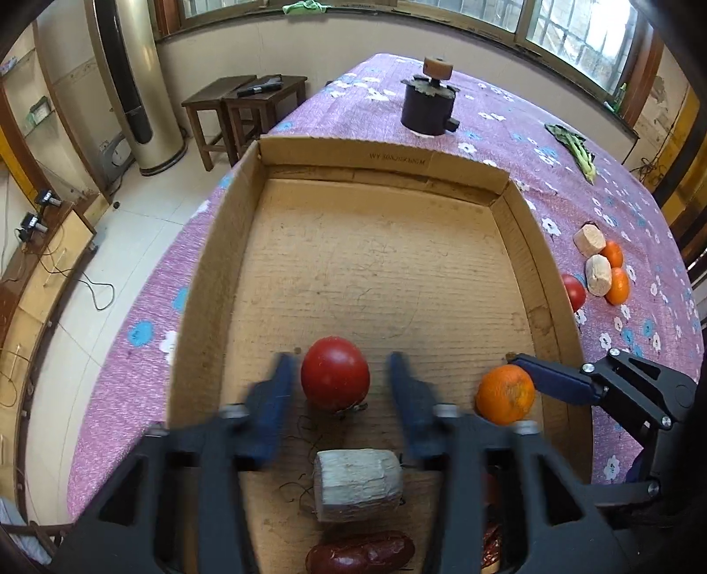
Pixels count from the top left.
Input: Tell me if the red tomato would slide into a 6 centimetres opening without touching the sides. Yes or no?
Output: yes
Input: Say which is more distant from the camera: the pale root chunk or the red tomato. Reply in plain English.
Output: The red tomato sits farther back.
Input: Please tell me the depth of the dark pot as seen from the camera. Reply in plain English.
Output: It's 23.9 centimetres away.
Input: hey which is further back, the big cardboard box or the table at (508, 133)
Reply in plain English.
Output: the table
